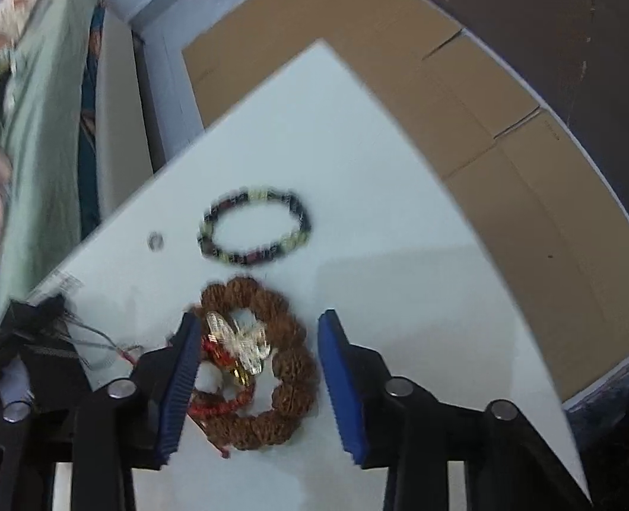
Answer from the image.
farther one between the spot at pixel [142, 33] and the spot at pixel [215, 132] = spot at pixel [142, 33]
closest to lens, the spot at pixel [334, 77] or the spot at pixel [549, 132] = spot at pixel [334, 77]
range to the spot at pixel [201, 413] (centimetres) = 19
